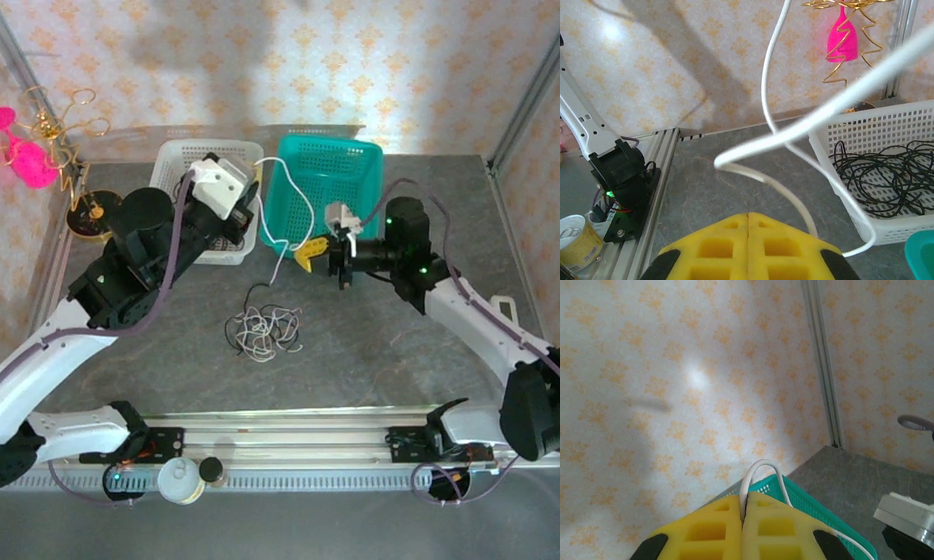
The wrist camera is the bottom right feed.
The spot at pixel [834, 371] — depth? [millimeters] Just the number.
822

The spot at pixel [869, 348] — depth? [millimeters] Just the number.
688

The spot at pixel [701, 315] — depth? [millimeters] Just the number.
578

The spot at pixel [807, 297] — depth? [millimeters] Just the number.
741

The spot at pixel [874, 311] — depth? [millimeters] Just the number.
633

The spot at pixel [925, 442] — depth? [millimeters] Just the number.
685

